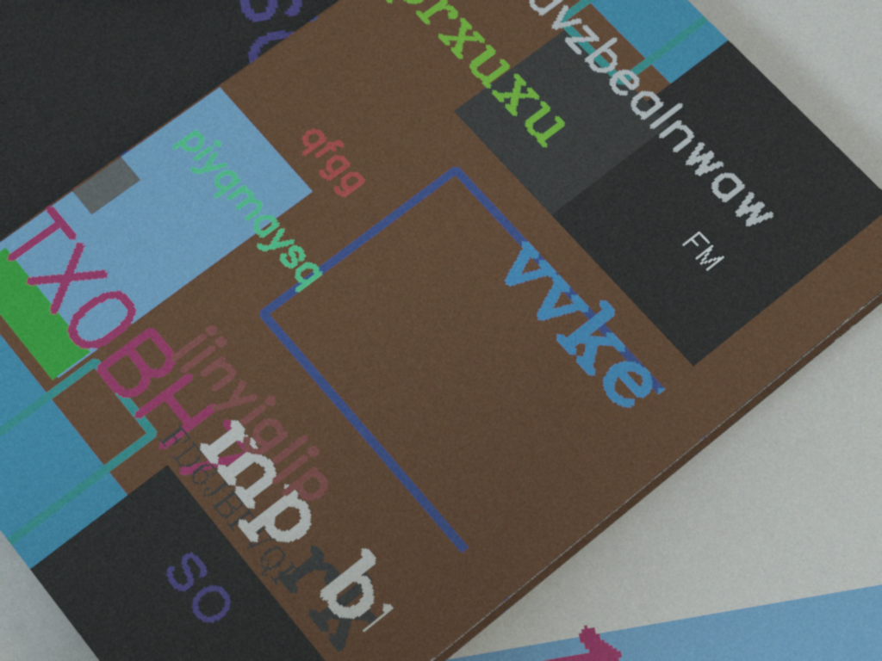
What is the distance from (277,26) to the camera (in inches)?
17.06

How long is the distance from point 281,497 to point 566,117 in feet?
0.343

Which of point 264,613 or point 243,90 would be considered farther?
point 243,90

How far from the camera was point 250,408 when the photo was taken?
15.22 inches

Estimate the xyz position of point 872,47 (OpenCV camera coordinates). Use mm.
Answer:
(98, -64, 428)

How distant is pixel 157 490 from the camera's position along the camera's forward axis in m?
0.380

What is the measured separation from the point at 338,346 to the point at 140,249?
4.8 centimetres

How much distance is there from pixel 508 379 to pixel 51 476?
0.095 meters

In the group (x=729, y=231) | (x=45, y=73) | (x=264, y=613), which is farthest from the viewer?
(x=45, y=73)

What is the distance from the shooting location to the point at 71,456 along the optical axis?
0.383 metres

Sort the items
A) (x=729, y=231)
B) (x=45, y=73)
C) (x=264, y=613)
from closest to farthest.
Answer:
1. (x=264, y=613)
2. (x=729, y=231)
3. (x=45, y=73)

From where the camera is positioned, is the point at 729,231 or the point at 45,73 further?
the point at 45,73

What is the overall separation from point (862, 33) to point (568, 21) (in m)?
0.069

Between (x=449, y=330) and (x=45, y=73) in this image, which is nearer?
(x=449, y=330)

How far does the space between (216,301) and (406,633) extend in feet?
0.267

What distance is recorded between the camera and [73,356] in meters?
0.392

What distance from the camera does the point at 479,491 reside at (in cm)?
37.9

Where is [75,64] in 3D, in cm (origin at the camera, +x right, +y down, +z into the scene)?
(-8.4, -6.1, 43.1)

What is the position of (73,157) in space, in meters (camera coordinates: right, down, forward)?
(-0.082, -0.039, 0.422)

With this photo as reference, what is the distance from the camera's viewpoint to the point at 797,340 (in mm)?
390

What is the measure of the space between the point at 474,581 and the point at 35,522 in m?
0.089

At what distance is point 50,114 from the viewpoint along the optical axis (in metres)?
0.426

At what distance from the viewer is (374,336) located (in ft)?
1.286
